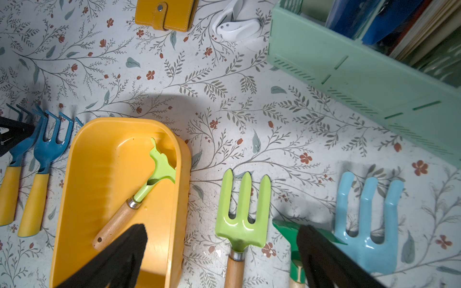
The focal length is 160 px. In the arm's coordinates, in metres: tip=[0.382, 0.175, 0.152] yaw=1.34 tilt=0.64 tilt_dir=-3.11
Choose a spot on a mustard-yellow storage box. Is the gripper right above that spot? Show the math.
Mustard-yellow storage box: at (99, 161)
Where the gripper would land: (243, 194)
Offset right in the picture ≈ -0.225 m
Offset up in the picture ≈ 0.044 m
Picture right, in the arm's axes = (cos(yaw), sin(yaw)) = (cos(1.34), sin(1.34)) = (0.229, 0.973)
Picture up, in the arm's axes = (-sin(yaw), cos(yaw)) = (-0.973, 0.229)
Move = offset right × picture right + offset up × picture up = -0.225 × (0.229, 0.973) + 0.044 × (-0.973, 0.229) = (-0.094, -0.209) m
New position = tip + move = (0.382, 0.175) + (-0.094, -0.209) = (0.288, -0.034) m
Distance to move = √((-0.094)² + (-0.209)²) = 0.229 m
Lined up (within 0.02 m)? 0.229 ≥ 0.02, so no
